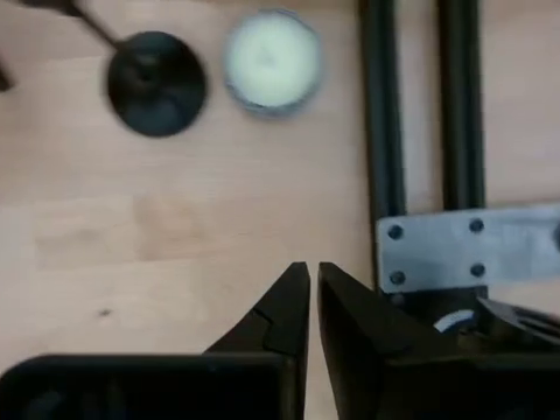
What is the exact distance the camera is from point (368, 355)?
64 mm

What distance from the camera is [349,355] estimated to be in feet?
0.247

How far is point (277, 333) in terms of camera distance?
0.065m

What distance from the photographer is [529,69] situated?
258 millimetres

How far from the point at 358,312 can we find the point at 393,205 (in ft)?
0.627

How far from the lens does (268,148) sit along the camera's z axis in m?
0.263

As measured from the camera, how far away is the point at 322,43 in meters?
0.260

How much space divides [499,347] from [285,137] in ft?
0.577

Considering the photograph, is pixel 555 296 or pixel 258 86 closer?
pixel 258 86

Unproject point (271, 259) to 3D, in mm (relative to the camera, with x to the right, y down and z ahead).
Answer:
(-6, 35, 268)

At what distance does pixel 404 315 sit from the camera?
0.073 m

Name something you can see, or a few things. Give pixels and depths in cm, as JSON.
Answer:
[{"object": "tealight", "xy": [272, 63], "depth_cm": 22.3}]

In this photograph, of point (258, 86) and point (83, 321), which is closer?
point (258, 86)

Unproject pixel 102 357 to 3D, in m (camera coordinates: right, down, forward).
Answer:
(-0.017, 0.014, 0.035)

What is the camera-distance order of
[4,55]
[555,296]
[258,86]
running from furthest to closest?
[555,296] → [4,55] → [258,86]

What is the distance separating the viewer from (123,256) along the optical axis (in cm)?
26.1

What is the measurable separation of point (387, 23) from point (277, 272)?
0.182 m

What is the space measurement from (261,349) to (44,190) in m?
0.254
